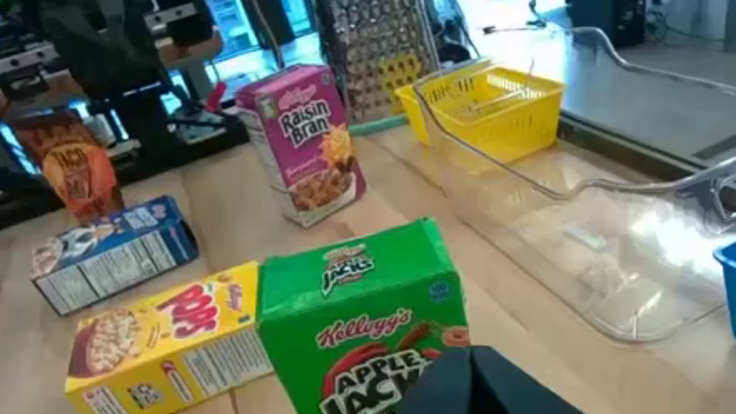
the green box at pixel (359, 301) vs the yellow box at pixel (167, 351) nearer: green box
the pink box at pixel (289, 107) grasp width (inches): 3.1
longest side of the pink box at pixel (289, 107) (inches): 4.9
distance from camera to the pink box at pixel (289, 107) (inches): 17.4
